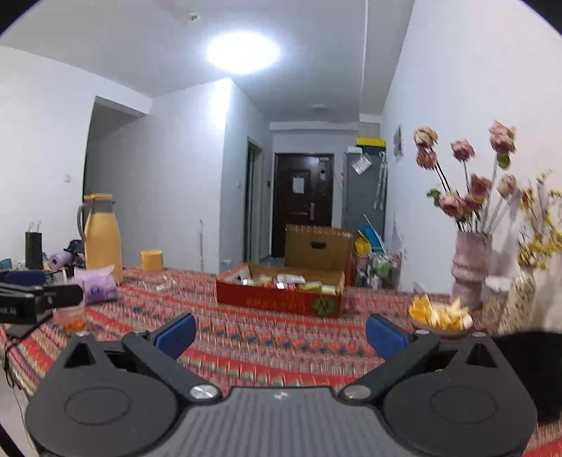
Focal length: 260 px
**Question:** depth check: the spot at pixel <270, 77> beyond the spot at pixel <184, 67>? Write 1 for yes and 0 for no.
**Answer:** 1

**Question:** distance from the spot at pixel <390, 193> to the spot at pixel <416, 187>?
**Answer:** 1.13 metres

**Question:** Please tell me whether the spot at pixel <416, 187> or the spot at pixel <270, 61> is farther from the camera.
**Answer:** The spot at pixel <270, 61>

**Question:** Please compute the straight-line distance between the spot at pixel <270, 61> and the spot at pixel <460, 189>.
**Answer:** 2.63 metres

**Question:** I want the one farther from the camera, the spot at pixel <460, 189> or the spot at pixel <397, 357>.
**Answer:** The spot at pixel <460, 189>

